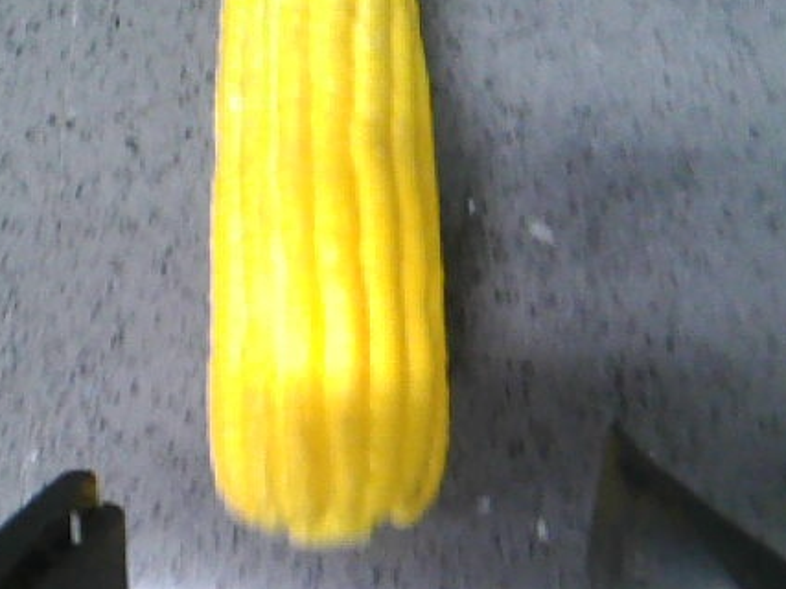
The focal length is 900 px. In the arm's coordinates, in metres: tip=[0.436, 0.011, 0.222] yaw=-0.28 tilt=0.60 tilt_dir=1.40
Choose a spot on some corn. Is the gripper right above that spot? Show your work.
Corn: at (326, 387)
Spot straight below the gripper: (381, 519)
Error right in the image ~ -0.009 m
Error up in the image ~ 0.025 m
Image right, in the arm's axes = (cos(yaw), sin(yaw)) = (cos(-0.28), sin(-0.28)) = (0.961, -0.276)
Image up, in the arm's axes = (-sin(yaw), cos(yaw)) = (0.276, 0.961)
Move = error right * image right + error up * image up = -0.009 * (0.961, -0.276) + 0.025 * (0.276, 0.961) = (-0.002, 0.027) m
New position = tip + move = (0.436, 0.011) + (-0.002, 0.027) = (0.434, 0.038) m
Length of the move = sqrt((-0.002)**2 + 0.027**2) = 0.027 m
Lined up (within 0.02 m)? 0.027 >= 0.02, so no
